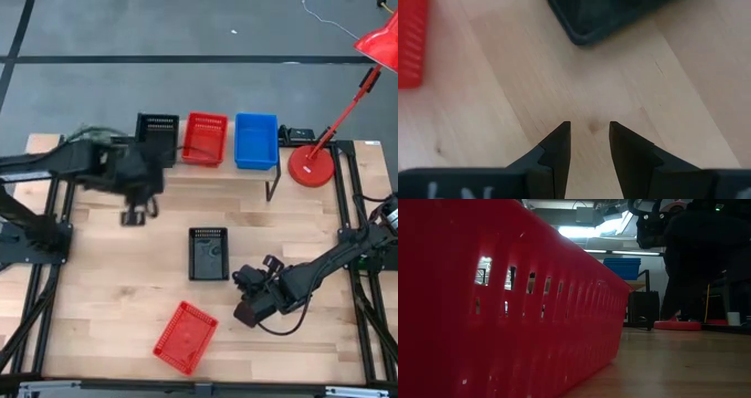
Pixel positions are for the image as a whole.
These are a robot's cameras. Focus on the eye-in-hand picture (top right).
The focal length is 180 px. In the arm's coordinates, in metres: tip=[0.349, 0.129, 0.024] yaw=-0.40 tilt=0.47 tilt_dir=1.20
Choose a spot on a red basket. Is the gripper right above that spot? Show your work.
Red basket: pixel (410, 44)
Where the gripper would land: (589, 128)
Error right in the image ≈ -0.130 m
Error up in the image ≈ 0.061 m
Image right, in the arm's axes = (cos(yaw), sin(yaw)) = (cos(-0.40), sin(-0.40)) = (0.921, -0.389)
Image up, in the arm's axes = (-sin(yaw), cos(yaw)) = (0.389, 0.921)
Move = error right × image right + error up × image up = -0.130 × (0.921, -0.389) + 0.061 × (0.389, 0.921) = (-0.096, 0.107) m
Goal = tip + move = (0.349, 0.129) + (-0.096, 0.107) = (0.253, 0.236) m
Length of the move = √((-0.096)² + 0.107²) = 0.144 m
Lined up (within 0.02 m)? 0.144 ≥ 0.02, so no
